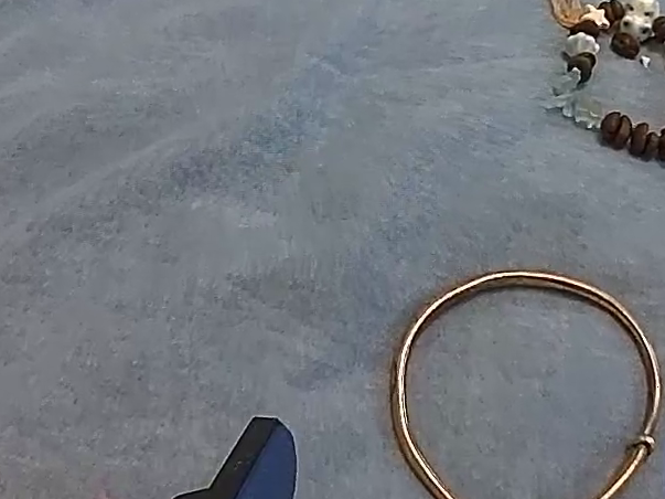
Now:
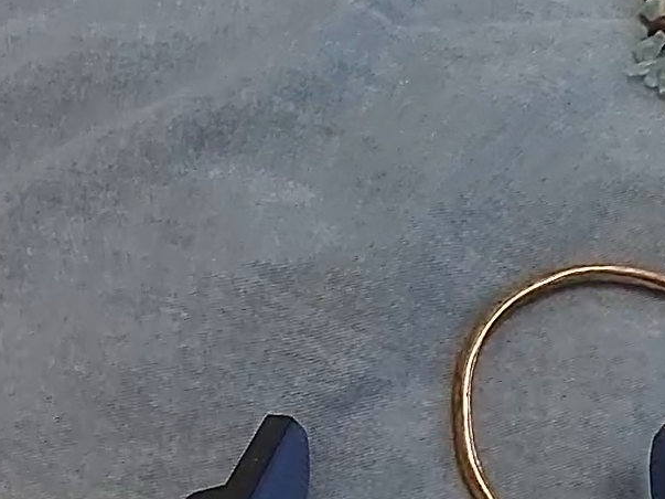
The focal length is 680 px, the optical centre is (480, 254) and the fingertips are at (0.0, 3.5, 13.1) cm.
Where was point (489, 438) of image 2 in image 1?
[420, 414]
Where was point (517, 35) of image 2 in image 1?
[447, 78]
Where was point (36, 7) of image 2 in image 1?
[44, 65]
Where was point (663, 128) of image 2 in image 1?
[575, 152]
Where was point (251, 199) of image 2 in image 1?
[227, 224]
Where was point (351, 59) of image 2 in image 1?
[306, 105]
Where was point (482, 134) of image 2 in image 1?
[413, 164]
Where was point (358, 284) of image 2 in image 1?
[312, 288]
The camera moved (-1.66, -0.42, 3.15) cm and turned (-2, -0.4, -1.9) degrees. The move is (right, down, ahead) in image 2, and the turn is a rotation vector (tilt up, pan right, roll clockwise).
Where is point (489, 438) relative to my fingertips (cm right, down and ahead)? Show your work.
Match in image 1: (420, 414)
Lens distortion: small
With the camera's turn undone = (420, 414) rotated by (2, 0.4, 1.9) degrees = (420, 387)
Parallax in x = 420 - 489 = -69 px
Pixels from centre = 420 - 480 = -60 px
Depth = (focal length * move right - pixels from centre * move ahead) / parallax = (680 * (-1.66) - (-60) * 3.15) / (-69) = (-1128.8 - (-189)) / (-69) = -939.8 / (-69) = 13.6 cm
Right of the camera = (x - centre x) * depth / focal length = (489 - 480) * 13.6 / 680 = 0.2 cm
Down from the camera = (y - centre y) * depth / focal length = (438 - 254) * 13.6 / 680 = 3.7 cm
From the fingertips = (right, down, depth) - fingertips = (0.2, 3.7, 13.6) - (0.0, 3.5, 13.1) = (0.2, 0.2, 0.5) cm
If I closed now, would that point be between the fingertips? yes
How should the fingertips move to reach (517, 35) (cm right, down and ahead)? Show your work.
Match in image 1: (447, 78)
Lens distortion: small
With the camera's turn undone = (447, 78) rotated by (2, 0.4, 1.9) degrees = (458, 52)
Parallax in x = 458 - 517 = -59 px
Pixels from centre = 458 - 480 = -22 px
Depth = (focal length * move right - pixels from centre * move ahead) / parallax = (680 * (-1.66) - (-22) * 3.15) / (-59) = (-1128.8 - (-69.3)) / (-59) = -1059.5 / (-59) = 18.0 cm
Right of the camera ≈ 1.0 cm
Down from the camera ≈ -6.0 cm
From the fingertips = (right, down, depth) - fingertips = (1.0, -6.0, 18.0) - (0.0, 3.5, 13.1) = (1.0, -9.5, 4.9) cm
If I closed now, would that point be between the fingertips? no
